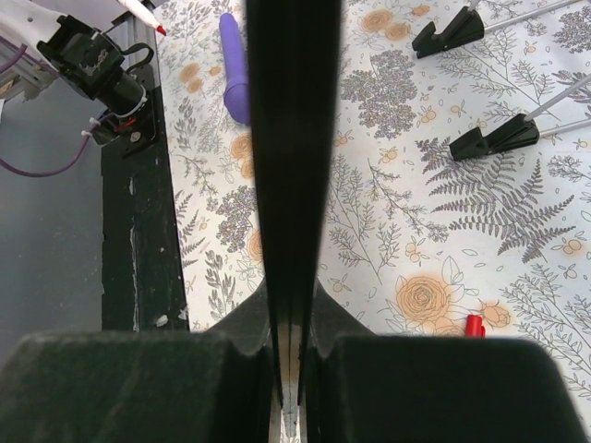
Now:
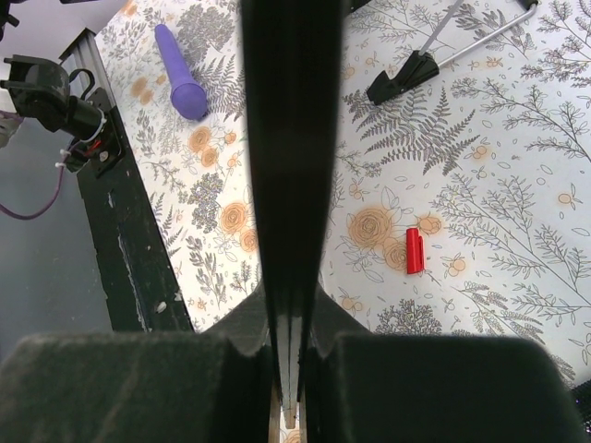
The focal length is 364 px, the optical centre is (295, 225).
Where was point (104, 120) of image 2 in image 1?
[145, 99]
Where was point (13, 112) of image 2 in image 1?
[51, 66]
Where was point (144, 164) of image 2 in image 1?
[177, 157]
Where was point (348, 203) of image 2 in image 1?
[402, 264]
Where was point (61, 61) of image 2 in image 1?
[112, 26]
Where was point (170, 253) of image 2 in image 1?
[184, 263]
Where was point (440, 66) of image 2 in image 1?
[540, 136]
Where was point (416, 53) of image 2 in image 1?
[521, 116]
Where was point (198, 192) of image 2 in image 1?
[230, 203]
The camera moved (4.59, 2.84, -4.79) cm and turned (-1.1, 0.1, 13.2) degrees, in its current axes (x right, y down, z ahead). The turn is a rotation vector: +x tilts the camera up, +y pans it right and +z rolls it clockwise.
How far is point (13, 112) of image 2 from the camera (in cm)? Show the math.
Same point in image 1: (51, 66)
Lens distortion: small
Corrected for the turn = (51, 66) rotated by (1.1, -0.1, -13.2) degrees = (17, 118)
Disparity in y = 118 - 112 = 6 px, too small to triangulate
Estimated depth ≈ 52.9 cm
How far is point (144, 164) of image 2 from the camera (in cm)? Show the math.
Same point in image 1: (177, 157)
Lens distortion: small
Corrected for the turn = (177, 157) rotated by (1.1, -0.1, -13.2) degrees = (163, 179)
Disparity in x = 163 - 144 = 19 px
Pixels from centre = 163 - 295 = -132 px
Depth = (focal length * move right - pixels from centre * move ahead) / disparity = (364 * 4.59 - (-132) * (-4.79)) / 19 = (1670.76 - 632.28) / 19 = 1038.48 / 19 = 54.7 cm
